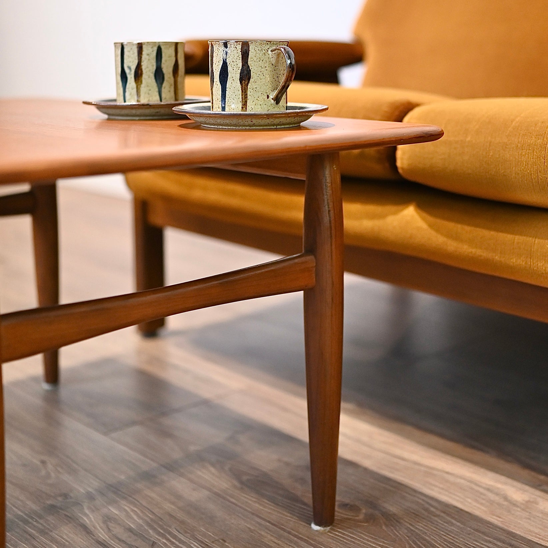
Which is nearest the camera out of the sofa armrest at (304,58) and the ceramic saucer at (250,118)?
the ceramic saucer
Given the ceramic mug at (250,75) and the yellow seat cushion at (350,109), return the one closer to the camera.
the ceramic mug
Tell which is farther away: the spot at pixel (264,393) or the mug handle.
the spot at pixel (264,393)
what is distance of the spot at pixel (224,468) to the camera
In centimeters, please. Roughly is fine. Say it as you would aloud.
one hundred thirty-six centimetres
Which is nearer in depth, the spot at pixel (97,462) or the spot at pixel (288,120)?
the spot at pixel (288,120)
